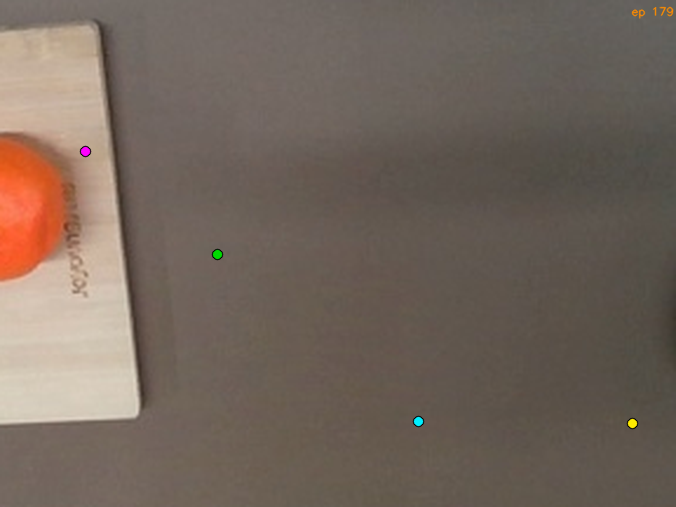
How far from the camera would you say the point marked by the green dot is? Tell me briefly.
Maybe 52.9 cm.
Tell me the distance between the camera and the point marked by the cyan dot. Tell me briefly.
59.0 cm or so.
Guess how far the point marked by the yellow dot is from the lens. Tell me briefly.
61.0 cm from the camera.
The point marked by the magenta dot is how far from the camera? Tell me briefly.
Somewhere near 48.1 cm.
